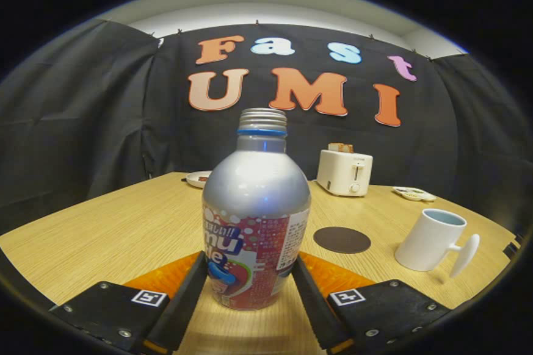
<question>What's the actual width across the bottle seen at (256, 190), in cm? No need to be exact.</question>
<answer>Approx. 6 centimeters.</answer>
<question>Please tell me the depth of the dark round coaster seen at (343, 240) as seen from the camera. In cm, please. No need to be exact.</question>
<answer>Approx. 26 centimeters.</answer>
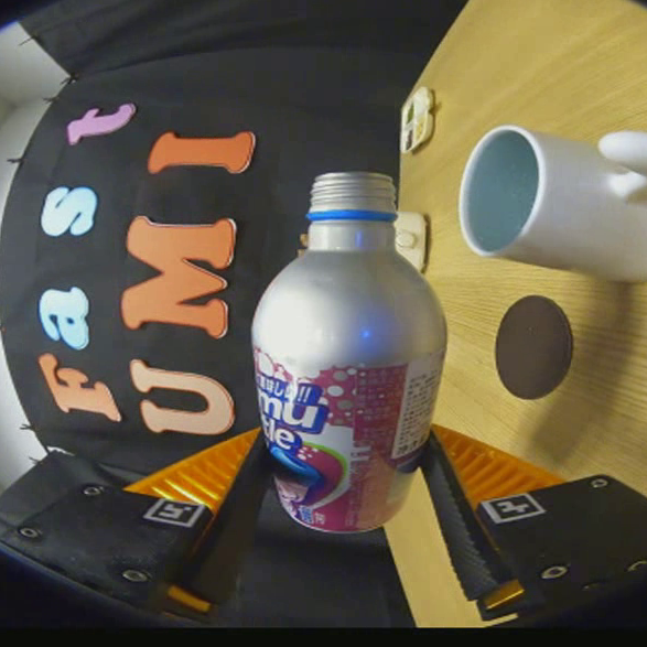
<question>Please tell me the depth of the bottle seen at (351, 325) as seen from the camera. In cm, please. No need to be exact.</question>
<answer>Approx. 9 centimeters.</answer>
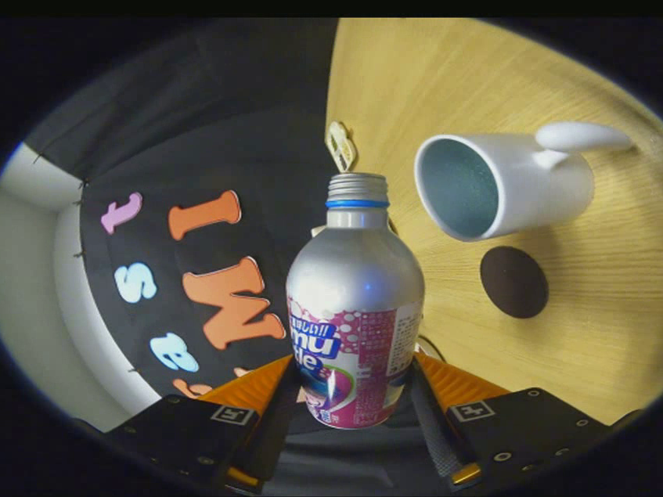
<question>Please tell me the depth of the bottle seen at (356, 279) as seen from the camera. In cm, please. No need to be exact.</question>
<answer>Approx. 9 centimeters.</answer>
